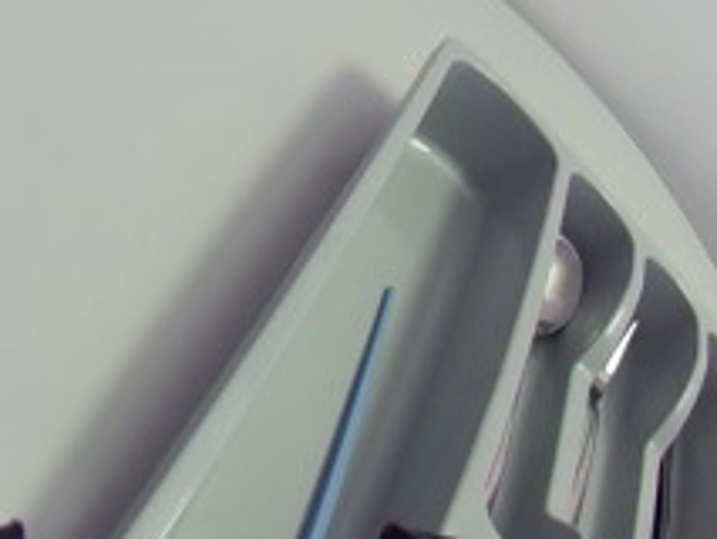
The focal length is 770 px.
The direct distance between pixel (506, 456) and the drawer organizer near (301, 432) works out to 11.1 cm.
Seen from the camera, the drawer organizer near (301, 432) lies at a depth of 27.0 cm.
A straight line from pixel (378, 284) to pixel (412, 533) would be 23.7 cm long.
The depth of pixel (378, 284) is 33.7 cm.
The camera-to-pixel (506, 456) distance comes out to 33.3 cm.
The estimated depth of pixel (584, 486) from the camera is 35.8 cm.
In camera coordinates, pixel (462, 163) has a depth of 41.6 cm.
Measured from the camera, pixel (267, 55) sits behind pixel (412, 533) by 27.9 cm.
